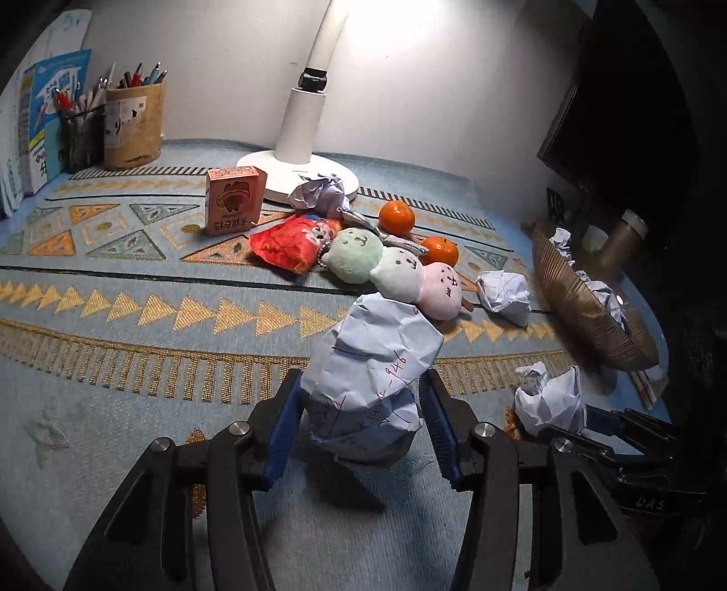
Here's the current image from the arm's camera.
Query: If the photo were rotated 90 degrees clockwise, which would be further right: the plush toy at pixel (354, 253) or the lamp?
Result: the lamp
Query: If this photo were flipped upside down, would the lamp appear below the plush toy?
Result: yes
